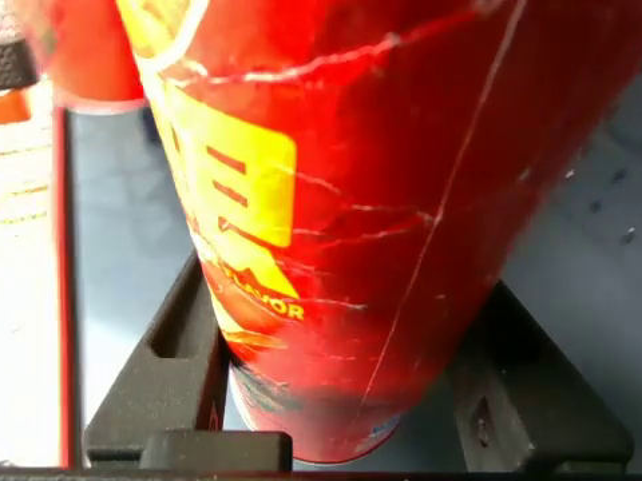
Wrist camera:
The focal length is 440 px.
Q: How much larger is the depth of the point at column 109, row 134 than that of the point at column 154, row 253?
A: Roughly 2.2 inches.
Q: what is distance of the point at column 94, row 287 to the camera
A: 9.4 inches, roughly.
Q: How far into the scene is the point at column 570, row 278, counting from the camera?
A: Its depth is about 10.1 inches.
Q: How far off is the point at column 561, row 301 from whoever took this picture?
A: I'd say 9.9 inches.
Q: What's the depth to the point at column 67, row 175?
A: Depth: 11.3 inches.
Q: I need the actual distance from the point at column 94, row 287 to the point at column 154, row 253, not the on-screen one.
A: 1.5 inches or so.
